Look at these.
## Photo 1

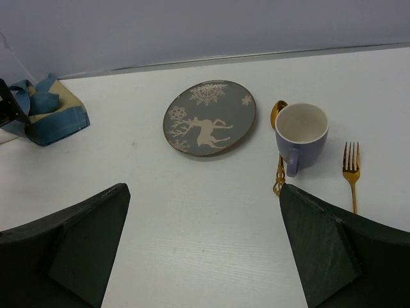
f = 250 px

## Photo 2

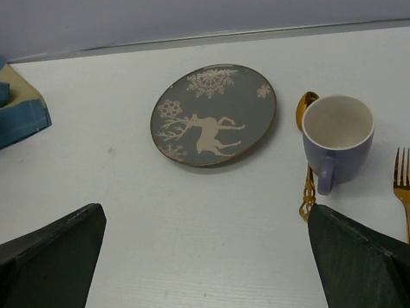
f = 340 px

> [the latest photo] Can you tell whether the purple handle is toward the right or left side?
right
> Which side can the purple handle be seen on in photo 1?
right
